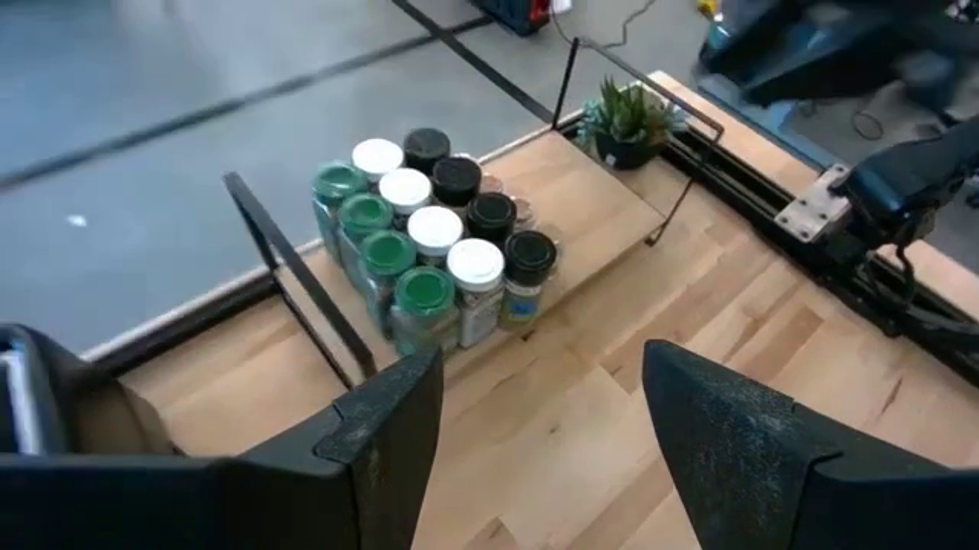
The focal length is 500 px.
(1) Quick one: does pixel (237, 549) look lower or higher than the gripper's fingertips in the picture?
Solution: lower
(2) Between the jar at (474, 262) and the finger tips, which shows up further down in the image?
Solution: the finger tips
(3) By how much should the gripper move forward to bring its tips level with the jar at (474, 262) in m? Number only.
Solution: 0.278
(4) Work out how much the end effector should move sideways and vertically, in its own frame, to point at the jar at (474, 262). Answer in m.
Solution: 0.025 left; 0.066 down
